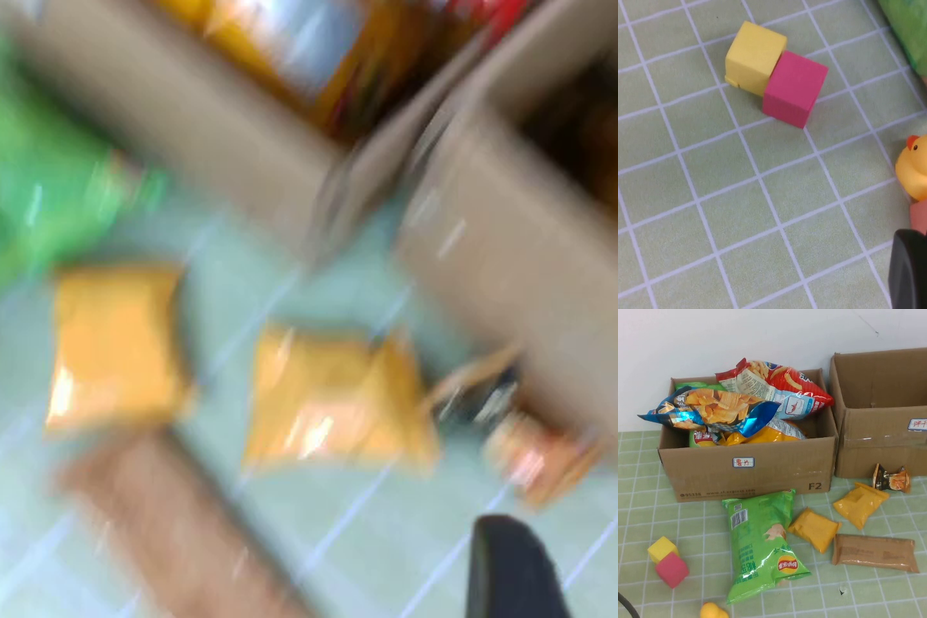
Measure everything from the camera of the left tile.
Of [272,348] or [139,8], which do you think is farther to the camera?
[272,348]

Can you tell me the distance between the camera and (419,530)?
0.444 meters

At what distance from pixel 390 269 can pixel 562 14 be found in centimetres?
18.5

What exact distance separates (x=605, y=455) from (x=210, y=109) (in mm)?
261

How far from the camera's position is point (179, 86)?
34.1 centimetres

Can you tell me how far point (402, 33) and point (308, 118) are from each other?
0.170 ft

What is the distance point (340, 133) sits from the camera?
39.4 centimetres

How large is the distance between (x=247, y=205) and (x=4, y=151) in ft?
0.386

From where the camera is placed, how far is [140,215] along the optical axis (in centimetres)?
47.6

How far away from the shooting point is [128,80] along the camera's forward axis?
37.5 centimetres

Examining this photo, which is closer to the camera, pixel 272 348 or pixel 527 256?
pixel 527 256

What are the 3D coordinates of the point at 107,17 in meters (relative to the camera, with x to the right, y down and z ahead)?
(-0.072, -0.104, 0.338)

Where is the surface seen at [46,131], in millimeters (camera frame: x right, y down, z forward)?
(-123, -83, 440)

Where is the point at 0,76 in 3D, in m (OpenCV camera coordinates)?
(-0.154, -0.116, 0.474)

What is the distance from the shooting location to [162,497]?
1.397 ft

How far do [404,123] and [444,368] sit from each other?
0.179 meters

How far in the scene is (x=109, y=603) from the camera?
422mm

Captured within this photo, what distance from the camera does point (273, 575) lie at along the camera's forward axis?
42.8cm

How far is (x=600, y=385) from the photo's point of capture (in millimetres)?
360

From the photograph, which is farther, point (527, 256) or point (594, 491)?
point (594, 491)

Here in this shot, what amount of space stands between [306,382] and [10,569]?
0.520 feet
